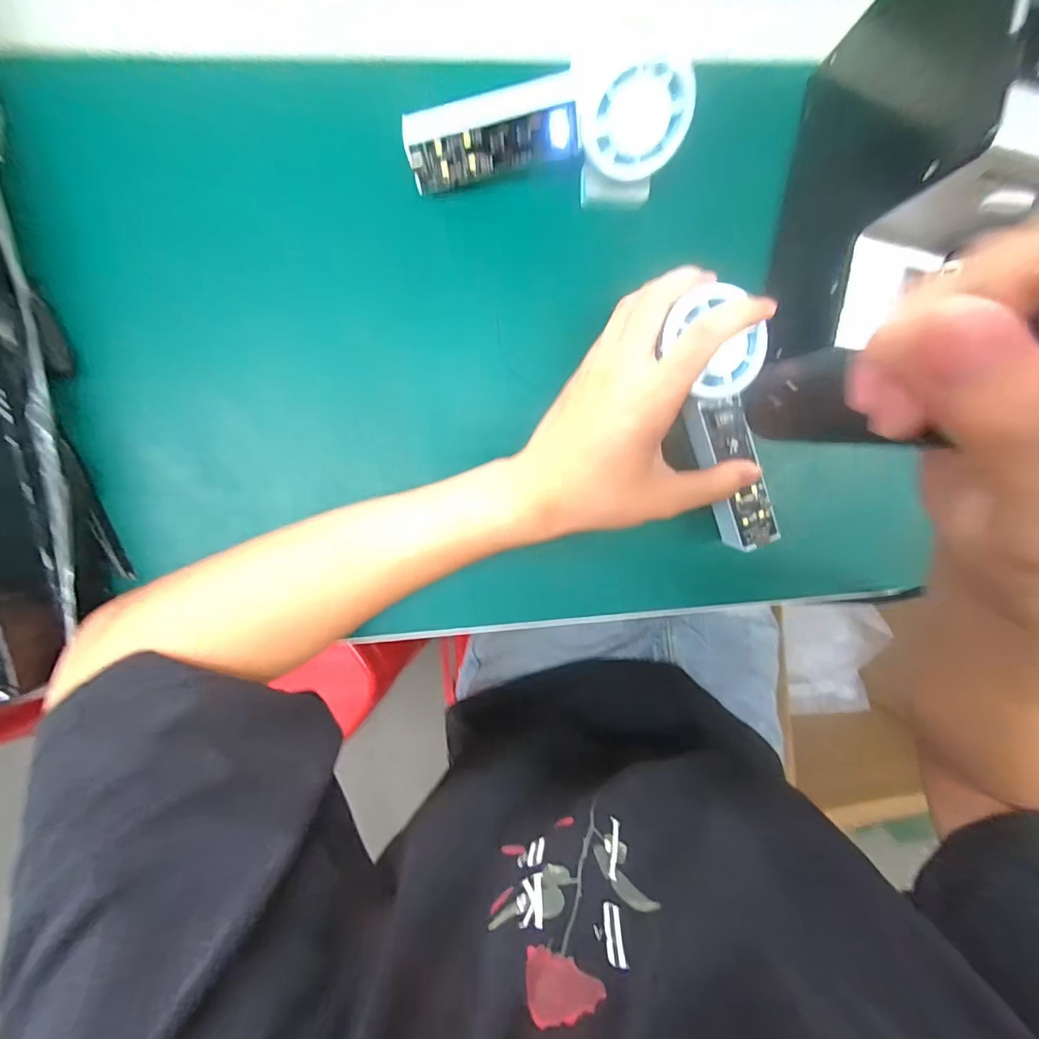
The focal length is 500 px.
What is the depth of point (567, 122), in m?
0.25
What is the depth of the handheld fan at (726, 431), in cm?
28.7
